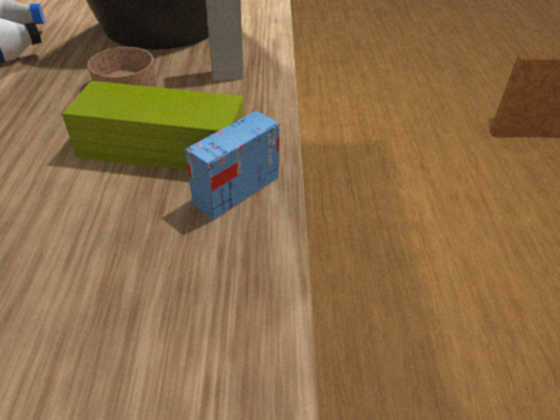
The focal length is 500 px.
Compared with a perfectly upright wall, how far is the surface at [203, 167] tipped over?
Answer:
1°
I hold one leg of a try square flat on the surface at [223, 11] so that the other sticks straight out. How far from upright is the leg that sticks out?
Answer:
90°
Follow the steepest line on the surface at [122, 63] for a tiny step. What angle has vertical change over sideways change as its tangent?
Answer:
86°
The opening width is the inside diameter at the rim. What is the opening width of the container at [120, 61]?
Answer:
8 centimetres
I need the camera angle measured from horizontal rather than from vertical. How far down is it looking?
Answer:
43°
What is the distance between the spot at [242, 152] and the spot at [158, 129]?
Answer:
10 centimetres
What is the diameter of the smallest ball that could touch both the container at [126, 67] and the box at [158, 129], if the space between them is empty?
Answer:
5 centimetres
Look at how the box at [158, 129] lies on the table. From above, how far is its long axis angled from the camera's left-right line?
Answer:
9°
